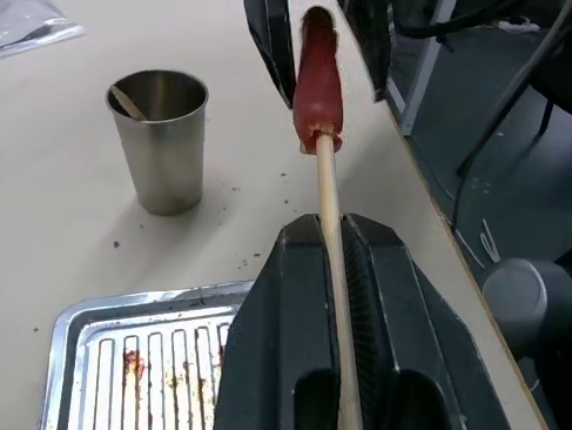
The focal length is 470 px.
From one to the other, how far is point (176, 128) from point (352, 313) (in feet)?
0.694

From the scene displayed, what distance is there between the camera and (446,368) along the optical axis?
0.197 feet

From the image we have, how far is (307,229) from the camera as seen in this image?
0.083 metres

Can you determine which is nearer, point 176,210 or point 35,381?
point 35,381

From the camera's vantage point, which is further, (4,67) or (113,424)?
(4,67)

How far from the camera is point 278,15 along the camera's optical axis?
154 mm

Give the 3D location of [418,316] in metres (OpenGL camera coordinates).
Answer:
(0.019, -0.014, -0.065)

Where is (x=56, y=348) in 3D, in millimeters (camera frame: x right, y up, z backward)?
(-115, -67, -237)

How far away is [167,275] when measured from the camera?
0.278m

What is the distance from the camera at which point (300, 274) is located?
0.232 feet

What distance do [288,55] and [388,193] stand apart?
7.95 inches

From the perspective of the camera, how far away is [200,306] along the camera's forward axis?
25.6 centimetres

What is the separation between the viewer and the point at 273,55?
0.507ft

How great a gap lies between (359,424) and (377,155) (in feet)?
1.042

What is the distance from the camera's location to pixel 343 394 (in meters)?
0.071

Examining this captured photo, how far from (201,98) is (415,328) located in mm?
251

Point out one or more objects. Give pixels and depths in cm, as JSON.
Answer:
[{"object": "skewer", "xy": [329, 216], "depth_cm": 9.6}, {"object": "cup", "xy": [159, 142], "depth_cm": 26.9}]
